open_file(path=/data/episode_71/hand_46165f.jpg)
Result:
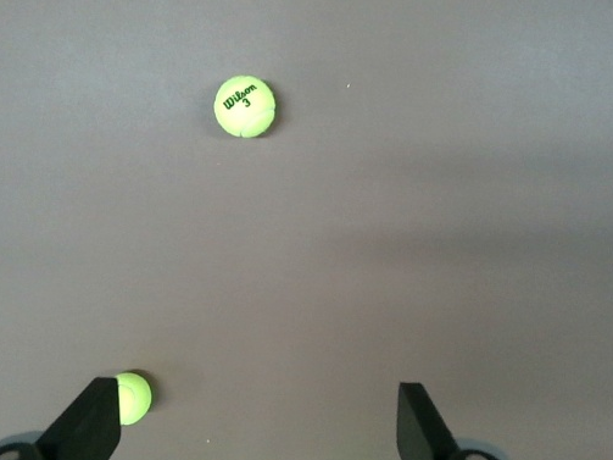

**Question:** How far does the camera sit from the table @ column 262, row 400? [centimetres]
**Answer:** The scene depth at the table @ column 262, row 400 is 66.6 cm.

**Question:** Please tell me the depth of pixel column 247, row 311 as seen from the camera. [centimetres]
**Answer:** Seen from the camera, pixel column 247, row 311 lies at a depth of 63.4 cm.

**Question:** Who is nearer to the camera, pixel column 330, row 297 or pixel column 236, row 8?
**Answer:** Weighing pixel column 330, row 297 against pixel column 236, row 8 for camera distance, the nearer is pixel column 236, row 8.

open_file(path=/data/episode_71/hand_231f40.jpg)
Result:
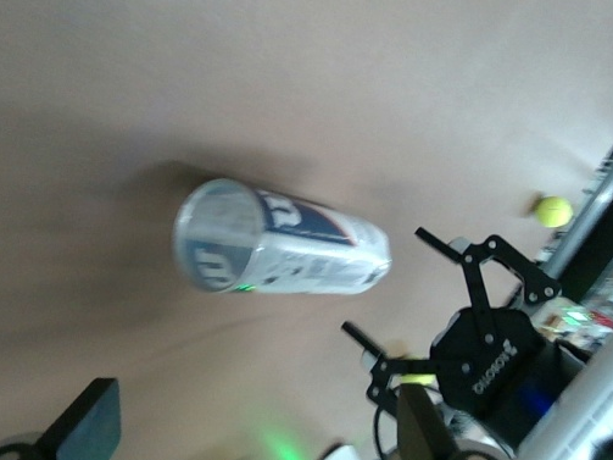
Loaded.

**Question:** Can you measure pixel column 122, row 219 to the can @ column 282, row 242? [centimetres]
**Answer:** The distance from pixel column 122, row 219 to the can @ column 282, row 242 is 10.2 cm.

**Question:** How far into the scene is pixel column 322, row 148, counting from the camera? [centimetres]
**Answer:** Looking through the camera, pixel column 322, row 148 is about 39.9 cm away.

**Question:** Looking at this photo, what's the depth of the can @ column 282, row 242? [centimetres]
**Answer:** The camera sees the can @ column 282, row 242 at a depth of 29.2 cm.

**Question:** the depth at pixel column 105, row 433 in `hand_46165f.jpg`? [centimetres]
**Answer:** Pixel column 105, row 433 in `hand_46165f.jpg` lies at roughly 14.1 cm from the camera.

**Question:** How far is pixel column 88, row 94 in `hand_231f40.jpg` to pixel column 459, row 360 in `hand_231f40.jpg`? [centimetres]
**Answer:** The distance separating pixel column 88, row 94 in `hand_231f40.jpg` and pixel column 459, row 360 in `hand_231f40.jpg` is roughly 32.8 cm.

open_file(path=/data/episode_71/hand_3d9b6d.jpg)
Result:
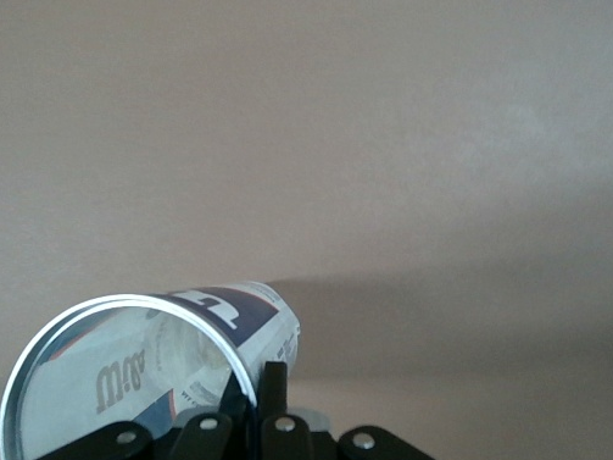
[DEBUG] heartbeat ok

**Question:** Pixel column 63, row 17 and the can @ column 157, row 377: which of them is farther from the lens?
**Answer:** Checking pixel column 63, row 17 against the can @ column 157, row 377, the farther from the camera turns out to be pixel column 63, row 17.

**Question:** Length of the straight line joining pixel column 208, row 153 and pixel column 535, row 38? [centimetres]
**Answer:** The actual distance between pixel column 208, row 153 and pixel column 535, row 38 is close to 25.9 cm.

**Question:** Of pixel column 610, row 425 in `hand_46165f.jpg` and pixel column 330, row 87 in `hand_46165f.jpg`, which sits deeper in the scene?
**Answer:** Measured from the camera, the farther of pixel column 610, row 425 in `hand_46165f.jpg` and pixel column 330, row 87 in `hand_46165f.jpg` is pixel column 610, row 425 in `hand_46165f.jpg`.

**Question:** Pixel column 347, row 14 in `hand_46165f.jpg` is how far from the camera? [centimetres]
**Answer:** The range from the camera to pixel column 347, row 14 in `hand_46165f.jpg` is 54.4 cm.

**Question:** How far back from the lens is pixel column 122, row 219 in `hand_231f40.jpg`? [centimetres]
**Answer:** The camera is separated from pixel column 122, row 219 in `hand_231f40.jpg` by 29.3 cm.

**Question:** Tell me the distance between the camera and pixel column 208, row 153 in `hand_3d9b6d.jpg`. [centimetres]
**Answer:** The image puts pixel column 208, row 153 in `hand_3d9b6d.jpg` at a depth of 35.4 cm.

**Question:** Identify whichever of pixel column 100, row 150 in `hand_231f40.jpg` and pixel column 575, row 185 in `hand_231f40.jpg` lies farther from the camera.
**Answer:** Of pixel column 100, row 150 in `hand_231f40.jpg` and pixel column 575, row 185 in `hand_231f40.jpg`, the one with the larger depth is pixel column 575, row 185 in `hand_231f40.jpg`.

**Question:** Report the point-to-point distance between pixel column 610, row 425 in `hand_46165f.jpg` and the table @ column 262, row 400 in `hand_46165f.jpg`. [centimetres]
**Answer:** The table @ column 262, row 400 in `hand_46165f.jpg` lies at a distance from pixel column 610, row 425 in `hand_46165f.jpg` of about 48.6 cm.

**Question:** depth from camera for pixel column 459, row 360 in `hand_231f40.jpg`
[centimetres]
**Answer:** Measured from the camera, pixel column 459, row 360 in `hand_231f40.jpg` is 38.4 cm away.

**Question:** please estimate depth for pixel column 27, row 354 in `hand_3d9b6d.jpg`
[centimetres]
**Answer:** The range from the camera to pixel column 27, row 354 in `hand_3d9b6d.jpg` is 14.5 cm.

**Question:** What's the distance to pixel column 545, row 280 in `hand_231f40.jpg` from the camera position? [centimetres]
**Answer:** Pixel column 545, row 280 in `hand_231f40.jpg` lies at roughly 39.5 cm from the camera.

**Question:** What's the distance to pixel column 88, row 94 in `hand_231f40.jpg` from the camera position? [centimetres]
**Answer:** The estimated depth of pixel column 88, row 94 in `hand_231f40.jpg` from the camera is 23.7 cm.

